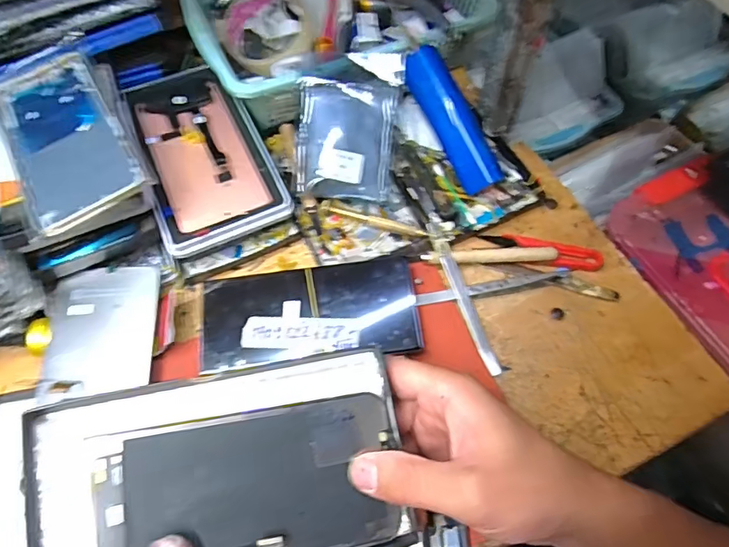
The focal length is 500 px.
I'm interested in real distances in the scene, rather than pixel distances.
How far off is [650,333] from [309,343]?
262 millimetres

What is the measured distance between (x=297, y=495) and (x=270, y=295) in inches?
6.46

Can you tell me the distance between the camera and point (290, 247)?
0.431 m

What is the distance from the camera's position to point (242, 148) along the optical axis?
0.421 meters

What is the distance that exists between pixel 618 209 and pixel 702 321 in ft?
0.392

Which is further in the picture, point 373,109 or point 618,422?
point 373,109

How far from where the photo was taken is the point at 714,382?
0.371 m

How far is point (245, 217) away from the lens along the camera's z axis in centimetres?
39.5

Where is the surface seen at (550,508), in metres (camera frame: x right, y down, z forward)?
(0.088, 0.112, 0.239)

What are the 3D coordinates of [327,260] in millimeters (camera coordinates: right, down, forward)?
(-31, -11, 420)

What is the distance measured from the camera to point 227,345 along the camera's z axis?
1.217 ft

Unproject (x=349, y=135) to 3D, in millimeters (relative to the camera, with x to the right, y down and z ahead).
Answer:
(-13, -120, 437)

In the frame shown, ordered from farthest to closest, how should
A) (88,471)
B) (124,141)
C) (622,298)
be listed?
(622,298), (124,141), (88,471)

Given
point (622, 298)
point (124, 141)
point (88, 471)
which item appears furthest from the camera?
point (622, 298)

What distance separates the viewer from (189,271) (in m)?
0.415

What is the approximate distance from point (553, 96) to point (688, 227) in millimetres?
237

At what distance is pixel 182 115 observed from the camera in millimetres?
438

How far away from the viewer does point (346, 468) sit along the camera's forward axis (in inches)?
10.36

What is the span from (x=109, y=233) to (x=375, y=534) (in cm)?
29.3

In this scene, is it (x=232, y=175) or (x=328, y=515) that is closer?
(x=328, y=515)

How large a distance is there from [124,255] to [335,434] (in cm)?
24.3

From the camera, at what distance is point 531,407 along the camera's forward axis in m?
0.365

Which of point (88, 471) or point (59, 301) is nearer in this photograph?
point (88, 471)
